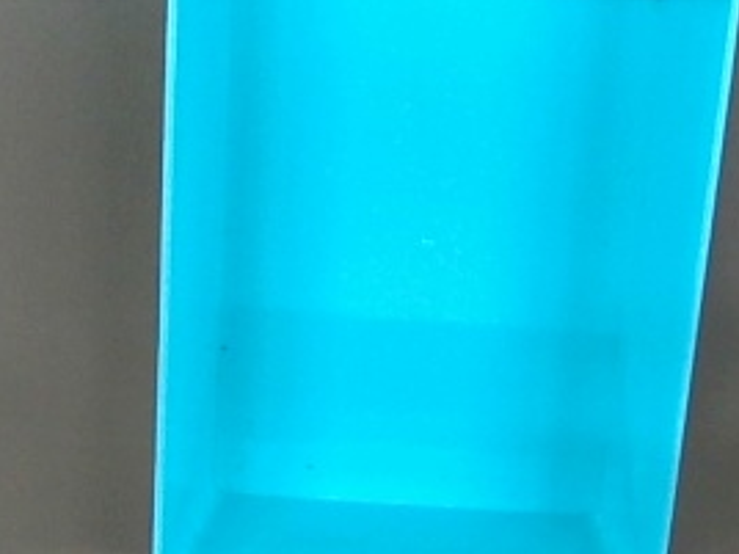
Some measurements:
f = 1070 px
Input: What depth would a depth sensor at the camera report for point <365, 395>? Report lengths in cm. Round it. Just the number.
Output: 59
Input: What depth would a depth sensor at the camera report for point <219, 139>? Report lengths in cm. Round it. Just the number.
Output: 54
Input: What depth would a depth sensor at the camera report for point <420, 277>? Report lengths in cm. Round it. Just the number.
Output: 57
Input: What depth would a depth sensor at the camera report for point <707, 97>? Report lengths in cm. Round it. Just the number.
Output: 44
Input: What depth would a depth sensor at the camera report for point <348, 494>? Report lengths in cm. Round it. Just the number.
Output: 60
